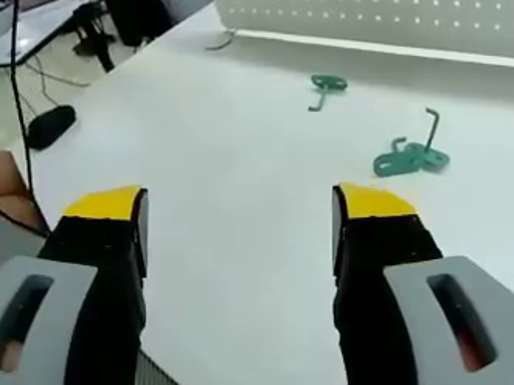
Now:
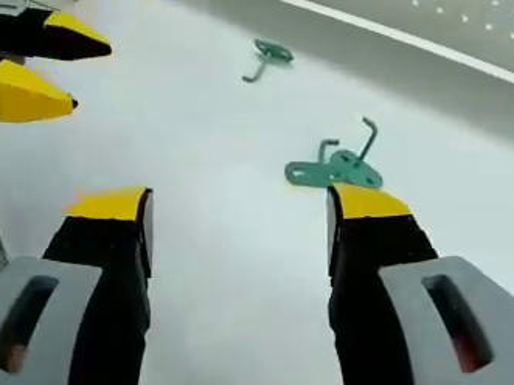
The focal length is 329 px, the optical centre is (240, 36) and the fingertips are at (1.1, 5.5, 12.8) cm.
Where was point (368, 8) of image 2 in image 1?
[399, 35]
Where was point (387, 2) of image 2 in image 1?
[413, 27]
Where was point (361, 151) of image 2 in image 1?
[427, 139]
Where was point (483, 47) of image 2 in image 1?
[499, 45]
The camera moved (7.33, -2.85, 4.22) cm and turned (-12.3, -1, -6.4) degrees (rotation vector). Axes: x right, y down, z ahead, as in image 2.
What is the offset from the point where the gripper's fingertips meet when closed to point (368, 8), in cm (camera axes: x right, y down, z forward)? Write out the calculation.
Same point in image 1: (399, 35)
Lens distortion: too large to triangulate
Depth ≈ 32.8 cm
Right of the camera ≈ 13.6 cm
Down from the camera ≈ -3.0 cm
From the fingertips = (right, down, depth) - fingertips = (13.6, -3.0, 32.8) - (1.1, 5.5, 12.8) = (12.5, -8.5, 20.0) cm
Would the fingertips close on that exact spot? no
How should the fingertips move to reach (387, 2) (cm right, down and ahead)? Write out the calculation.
Same point in image 1: (413, 27)
Lens distortion: too large to triangulate
Depth ≈ 30.7 cm
Right of the camera ≈ 14.9 cm
Down from the camera ≈ -3.5 cm
From the fingertips = (right, down, depth) - fingertips = (14.9, -3.5, 30.7) - (1.1, 5.5, 12.8) = (13.8, -9.0, 17.9) cm
Would the fingertips close on that exact spot? no
